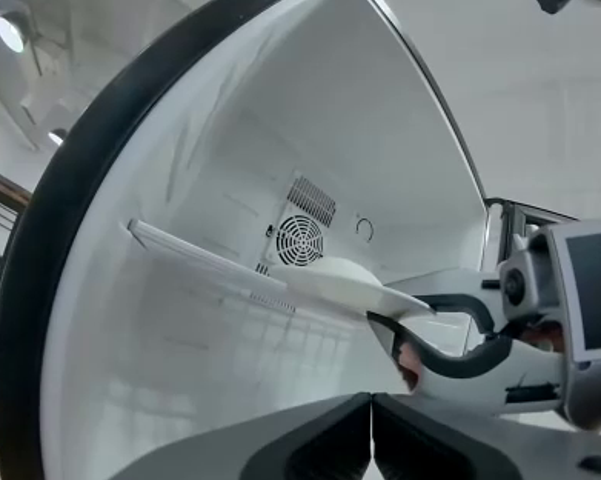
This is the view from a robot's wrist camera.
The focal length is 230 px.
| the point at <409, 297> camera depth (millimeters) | 130 |
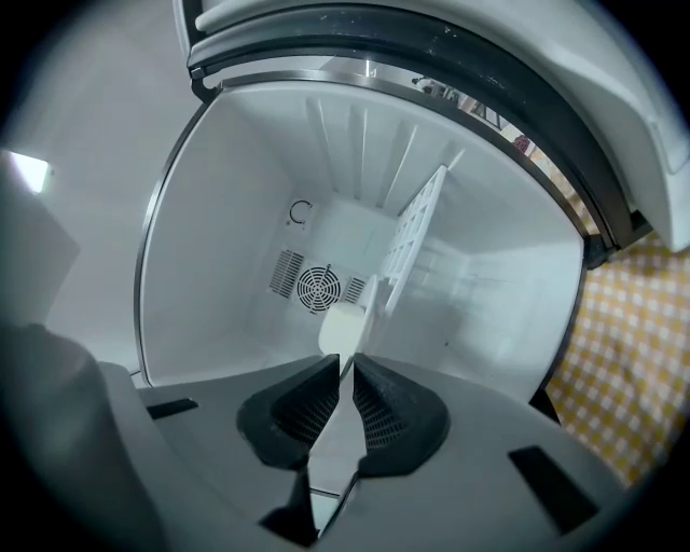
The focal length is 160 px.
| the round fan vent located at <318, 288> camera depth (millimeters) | 292 |
